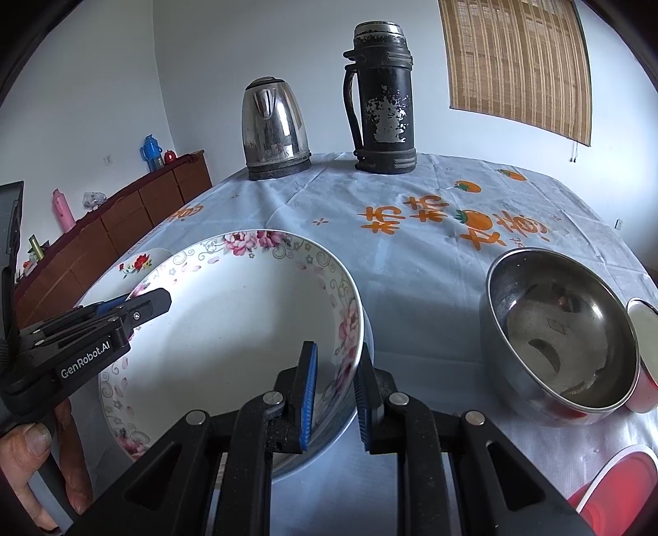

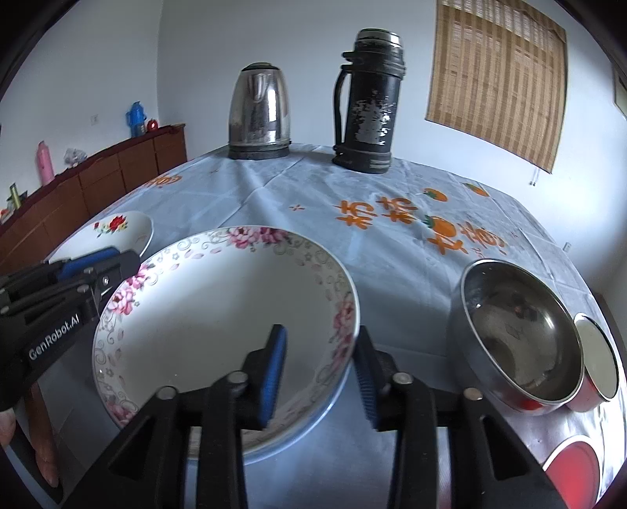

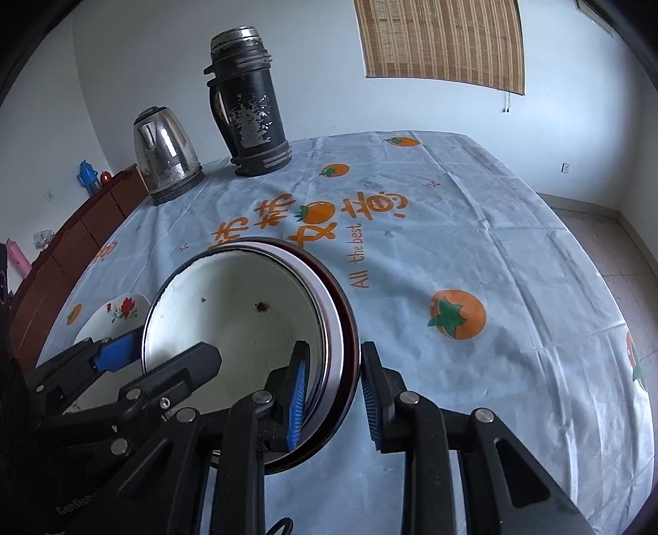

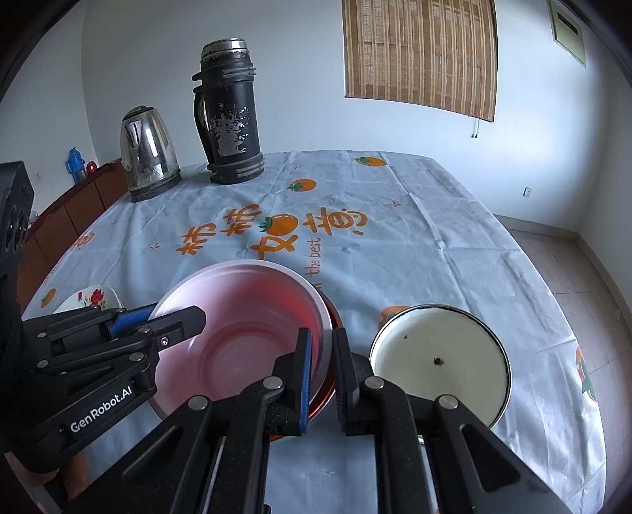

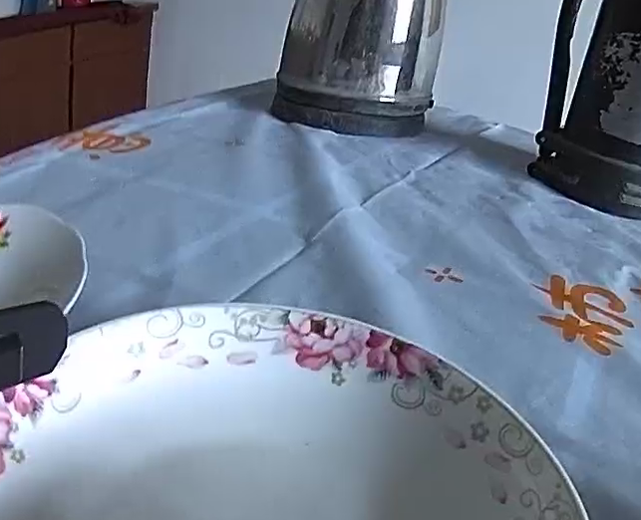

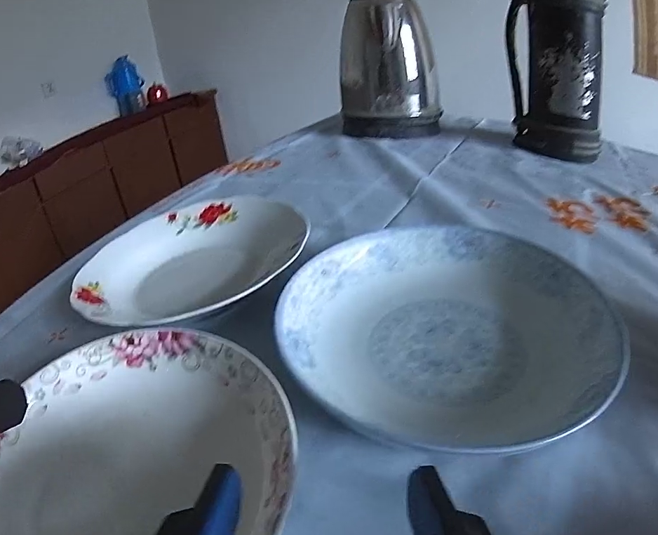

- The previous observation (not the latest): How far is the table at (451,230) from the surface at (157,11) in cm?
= 232.3
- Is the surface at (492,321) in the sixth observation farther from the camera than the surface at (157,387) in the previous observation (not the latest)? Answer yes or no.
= Yes.
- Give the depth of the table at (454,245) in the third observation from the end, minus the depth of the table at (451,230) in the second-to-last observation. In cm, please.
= -8.8
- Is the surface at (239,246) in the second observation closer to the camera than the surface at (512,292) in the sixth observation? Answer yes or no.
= Yes.
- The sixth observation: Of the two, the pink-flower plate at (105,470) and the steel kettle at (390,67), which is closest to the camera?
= pink-flower plate
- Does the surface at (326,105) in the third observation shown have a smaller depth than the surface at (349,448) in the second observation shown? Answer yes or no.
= No.
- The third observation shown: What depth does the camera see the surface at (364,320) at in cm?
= 21.2
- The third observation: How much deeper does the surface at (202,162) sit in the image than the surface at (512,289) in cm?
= 150.5
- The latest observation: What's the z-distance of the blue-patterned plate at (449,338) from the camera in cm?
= 22.2
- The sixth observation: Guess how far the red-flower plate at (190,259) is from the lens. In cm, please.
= 33.3
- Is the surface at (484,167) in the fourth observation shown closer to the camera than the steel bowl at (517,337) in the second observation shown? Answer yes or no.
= No.
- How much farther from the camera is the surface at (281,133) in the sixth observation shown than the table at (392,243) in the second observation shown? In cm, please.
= 206.8
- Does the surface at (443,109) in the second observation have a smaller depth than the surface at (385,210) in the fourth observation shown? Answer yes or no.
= No.
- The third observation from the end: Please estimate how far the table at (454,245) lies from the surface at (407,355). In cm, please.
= 19.2
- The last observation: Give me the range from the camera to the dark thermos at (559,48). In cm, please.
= 45.3
